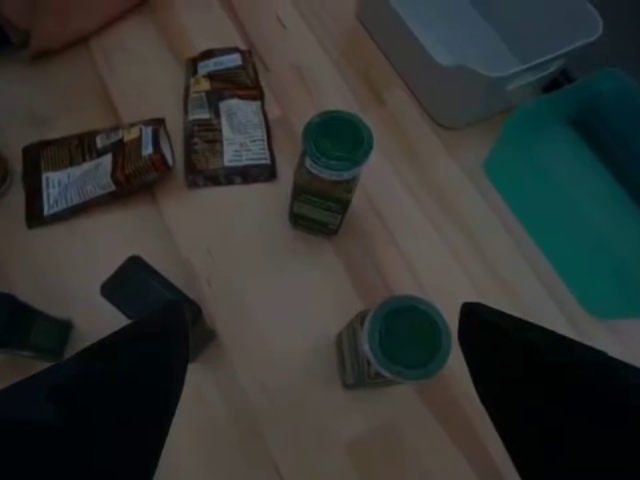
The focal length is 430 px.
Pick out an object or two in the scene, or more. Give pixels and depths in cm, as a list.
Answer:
- green-lidded jar (394, 339): 22.9 cm

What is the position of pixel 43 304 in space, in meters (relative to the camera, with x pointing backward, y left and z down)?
(-0.311, 0.209, 0.049)

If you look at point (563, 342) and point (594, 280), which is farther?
point (594, 280)

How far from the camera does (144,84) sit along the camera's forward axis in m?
0.39

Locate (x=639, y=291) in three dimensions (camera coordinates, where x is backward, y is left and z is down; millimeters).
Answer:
(-318, -224, 36)

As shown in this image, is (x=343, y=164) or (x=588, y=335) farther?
(x=588, y=335)

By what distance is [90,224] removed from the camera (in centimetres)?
33.8

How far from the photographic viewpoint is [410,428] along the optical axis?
0.32 metres

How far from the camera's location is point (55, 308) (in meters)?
0.31

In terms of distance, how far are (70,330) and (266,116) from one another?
239mm

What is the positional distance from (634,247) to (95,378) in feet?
1.48

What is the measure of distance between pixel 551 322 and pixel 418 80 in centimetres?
24.0

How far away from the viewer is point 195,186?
0.36 meters

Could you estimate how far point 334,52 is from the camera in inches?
17.17

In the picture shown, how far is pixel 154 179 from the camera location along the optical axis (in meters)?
0.34

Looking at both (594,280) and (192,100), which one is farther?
(192,100)

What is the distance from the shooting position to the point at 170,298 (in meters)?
0.24

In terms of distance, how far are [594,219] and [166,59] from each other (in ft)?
1.38
